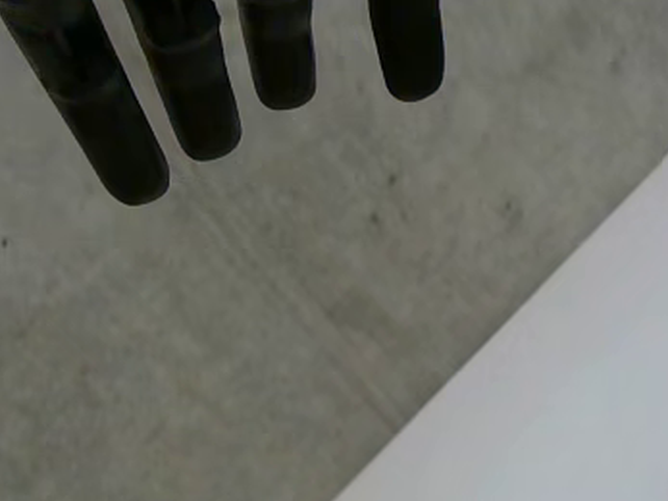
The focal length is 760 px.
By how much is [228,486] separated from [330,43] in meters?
0.374

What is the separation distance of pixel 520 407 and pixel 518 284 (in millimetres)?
215

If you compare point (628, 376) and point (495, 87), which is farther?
point (495, 87)

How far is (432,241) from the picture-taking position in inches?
26.76

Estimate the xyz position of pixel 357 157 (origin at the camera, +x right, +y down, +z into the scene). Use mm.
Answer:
(21, -78, 658)

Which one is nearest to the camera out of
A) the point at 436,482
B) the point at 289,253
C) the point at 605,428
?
the point at 605,428

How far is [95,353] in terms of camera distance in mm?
579

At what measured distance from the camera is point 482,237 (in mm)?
697

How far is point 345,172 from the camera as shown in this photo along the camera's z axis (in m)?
0.654

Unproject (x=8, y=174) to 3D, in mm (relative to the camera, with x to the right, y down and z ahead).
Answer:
(-226, -51, 567)

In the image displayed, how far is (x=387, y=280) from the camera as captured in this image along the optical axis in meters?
0.663

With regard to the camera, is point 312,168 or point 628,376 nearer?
point 628,376

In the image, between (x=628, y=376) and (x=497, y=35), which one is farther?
(x=497, y=35)

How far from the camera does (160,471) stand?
589mm

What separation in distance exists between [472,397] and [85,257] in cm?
31.3

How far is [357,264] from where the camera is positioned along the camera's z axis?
654mm

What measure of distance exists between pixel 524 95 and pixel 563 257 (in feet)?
0.519

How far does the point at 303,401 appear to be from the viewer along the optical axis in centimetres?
63.1

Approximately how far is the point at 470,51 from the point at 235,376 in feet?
1.178

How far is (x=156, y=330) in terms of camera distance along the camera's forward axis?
594 mm

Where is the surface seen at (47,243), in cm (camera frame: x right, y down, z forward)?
(-20.5, -0.3, 57.2)

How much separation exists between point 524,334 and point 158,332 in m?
0.297

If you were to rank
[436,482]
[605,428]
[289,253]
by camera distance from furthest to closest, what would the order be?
[289,253] > [436,482] > [605,428]
